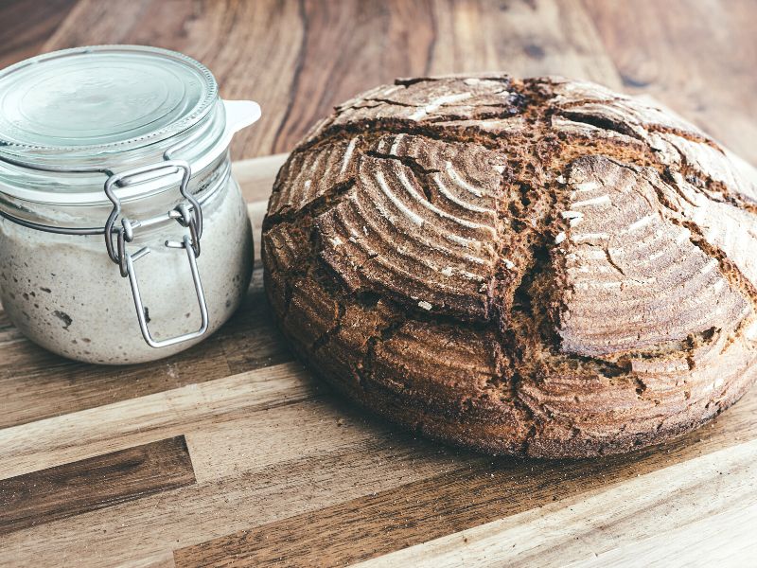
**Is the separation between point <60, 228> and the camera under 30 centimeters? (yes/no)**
no

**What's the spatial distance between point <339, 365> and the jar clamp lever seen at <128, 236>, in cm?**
9.9 centimeters

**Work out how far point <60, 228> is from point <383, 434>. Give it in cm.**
15.3 centimeters

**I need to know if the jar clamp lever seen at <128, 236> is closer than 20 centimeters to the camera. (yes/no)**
no

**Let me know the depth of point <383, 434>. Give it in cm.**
46.9 centimeters

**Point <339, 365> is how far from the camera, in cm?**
46.0 centimeters

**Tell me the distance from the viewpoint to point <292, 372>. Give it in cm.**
49.5 centimeters

